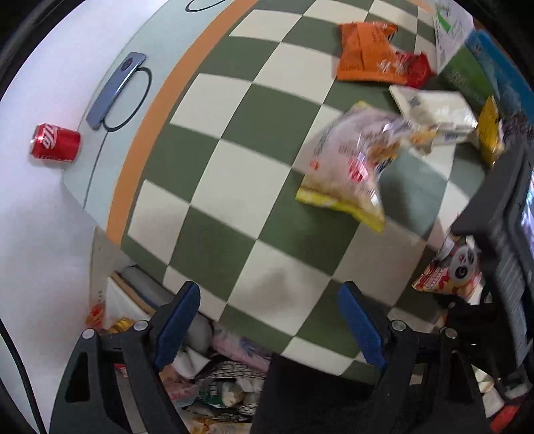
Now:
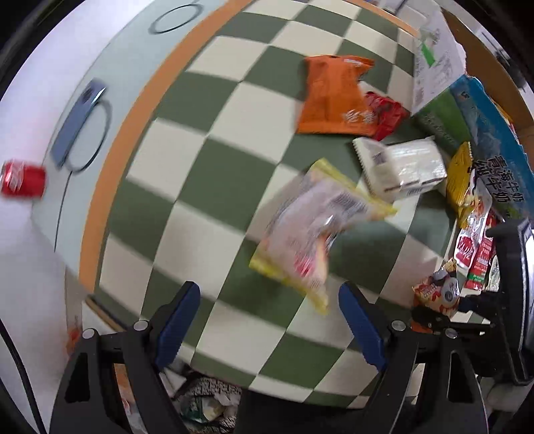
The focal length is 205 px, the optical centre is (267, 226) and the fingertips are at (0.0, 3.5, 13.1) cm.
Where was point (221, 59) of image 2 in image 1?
[260, 26]
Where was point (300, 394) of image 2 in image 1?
[339, 365]
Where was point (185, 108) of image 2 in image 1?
[229, 63]
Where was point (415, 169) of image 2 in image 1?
[448, 112]
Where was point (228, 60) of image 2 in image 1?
[267, 27]
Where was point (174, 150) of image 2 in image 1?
[219, 96]
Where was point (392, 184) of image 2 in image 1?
[429, 124]
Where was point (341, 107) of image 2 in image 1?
[374, 58]
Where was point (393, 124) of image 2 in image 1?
[422, 76]
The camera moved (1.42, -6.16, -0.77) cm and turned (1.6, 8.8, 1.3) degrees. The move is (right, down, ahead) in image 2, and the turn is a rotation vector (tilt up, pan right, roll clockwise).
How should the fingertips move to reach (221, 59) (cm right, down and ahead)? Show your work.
Match in image 1: (260, 26)
Lens distortion: too large to triangulate
Estimated depth ≈ 19.7 cm
Right of the camera ≈ -6.1 cm
Down from the camera ≈ -21.8 cm
Offset = (right, down, depth) - fingertips = (-6.1, -21.8, 19.7) - (0.0, 3.5, 13.1) = (-6.1, -25.3, 6.6) cm
Between the fingers? no
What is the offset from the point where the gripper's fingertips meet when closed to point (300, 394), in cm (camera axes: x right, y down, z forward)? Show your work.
Match in image 1: (339, 365)
Lens distortion: too large to triangulate
Estimated depth ≈ 22.0 cm
Right of the camera ≈ 4.8 cm
Down from the camera ≈ 24.5 cm
Offset = (right, down, depth) - fingertips = (4.8, 24.5, 22.0) - (0.0, 3.5, 13.1) = (4.8, 21.0, 8.9) cm
Between the fingers? no
